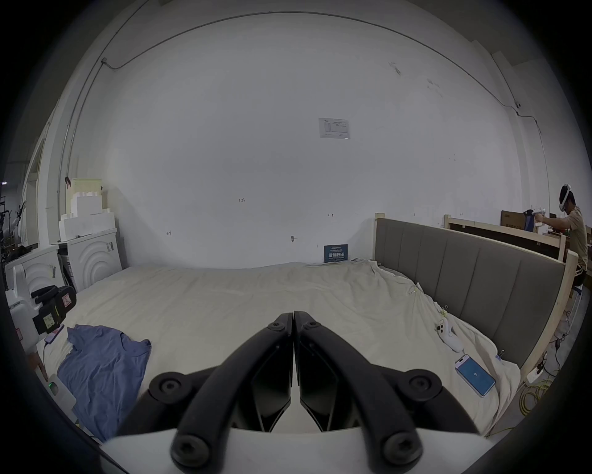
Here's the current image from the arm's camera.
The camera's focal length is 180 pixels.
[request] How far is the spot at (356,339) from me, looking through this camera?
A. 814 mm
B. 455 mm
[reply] B.
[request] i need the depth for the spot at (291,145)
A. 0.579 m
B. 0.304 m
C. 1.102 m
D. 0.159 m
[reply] C.
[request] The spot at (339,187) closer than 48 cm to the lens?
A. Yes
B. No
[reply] B.
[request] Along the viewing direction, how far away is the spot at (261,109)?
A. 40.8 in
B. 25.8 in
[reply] A.
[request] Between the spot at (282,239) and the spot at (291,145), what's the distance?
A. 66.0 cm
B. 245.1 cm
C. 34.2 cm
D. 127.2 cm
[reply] A.
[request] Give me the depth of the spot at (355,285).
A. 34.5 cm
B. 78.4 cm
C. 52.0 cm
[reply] B.
